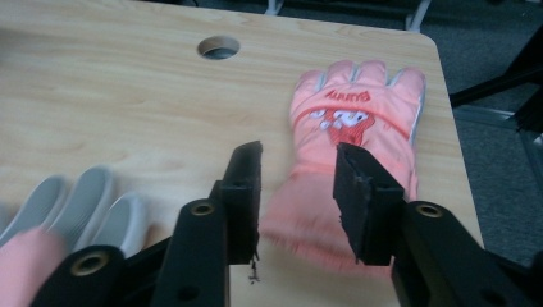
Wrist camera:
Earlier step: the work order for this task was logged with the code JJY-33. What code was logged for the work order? JJY-33
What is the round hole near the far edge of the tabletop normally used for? It is normally used for passing cables through the table.
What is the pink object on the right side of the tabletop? A glove
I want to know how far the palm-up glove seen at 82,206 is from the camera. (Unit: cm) 18.7 centimeters
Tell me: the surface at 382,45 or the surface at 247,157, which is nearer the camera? the surface at 247,157
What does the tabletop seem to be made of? Wood or wood laminate
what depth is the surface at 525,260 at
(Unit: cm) 77.5 centimeters
